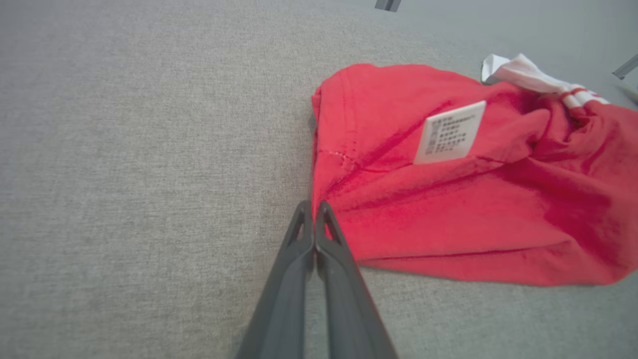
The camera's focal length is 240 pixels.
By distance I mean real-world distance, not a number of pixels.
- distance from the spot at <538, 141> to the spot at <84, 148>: 0.277 m.
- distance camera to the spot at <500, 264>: 0.146 m.
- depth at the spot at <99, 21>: 0.188 m.
